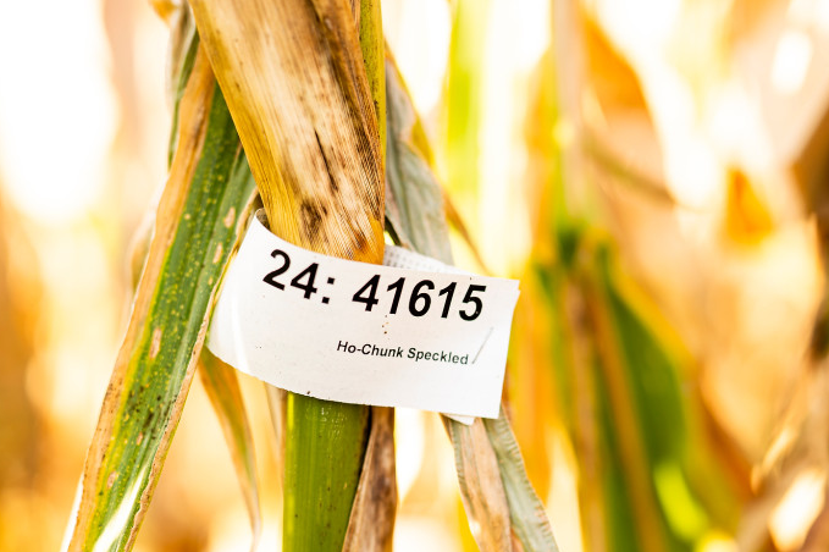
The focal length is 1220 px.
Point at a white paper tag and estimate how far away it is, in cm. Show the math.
Position in the image: (364, 329)
Endpoints: (219, 301), (507, 353)
Apparent span = √((507 - 219)² + (353 - 301)²) = 293 px
True span ≈ 10.6 cm
Distance from the camera = focal length · true span / apparent span = 1220 · 10.6 / 293 = 44.1 cm
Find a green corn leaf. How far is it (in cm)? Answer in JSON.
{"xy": [138, 406], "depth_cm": 43.9}
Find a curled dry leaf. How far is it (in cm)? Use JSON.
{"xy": [235, 435], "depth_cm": 48.6}
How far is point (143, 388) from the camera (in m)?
0.441
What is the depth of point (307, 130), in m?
0.423
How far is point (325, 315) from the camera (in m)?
0.437
